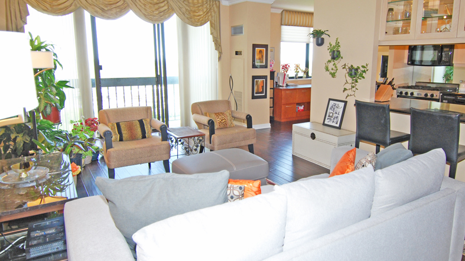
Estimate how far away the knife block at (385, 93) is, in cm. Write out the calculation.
Opposite edges: (375, 93), (392, 93)
Physical size ≈ 24.2 cm
Apparent size = 392 − 375 = 17 px
Focal length ≈ 310 px
Distance = focal length × physical size ÷ apparent size = 310 × 24.2 ÷ 17 = 441.3 cm
